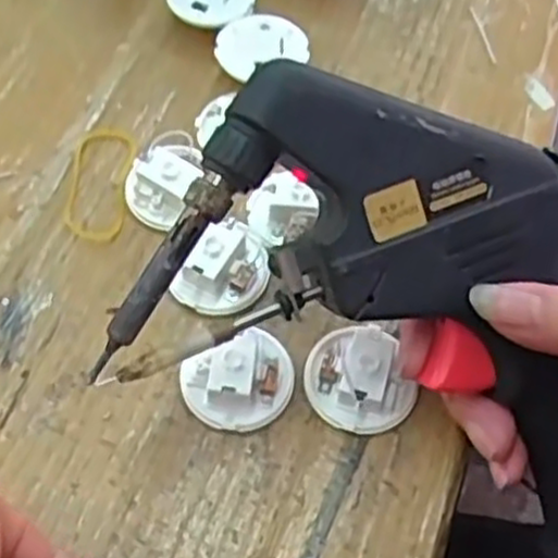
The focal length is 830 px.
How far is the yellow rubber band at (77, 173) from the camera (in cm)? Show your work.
Opposite edges: (109, 127), (90, 242)
True size ≈ 4.7 cm
Apparent size = sqrt((109 - 90)^2 + (242 - 127)^2) = 117 px
Depth = focal length * true size / apparent size = 830 * 4.7 / 117 = 33.3 cm
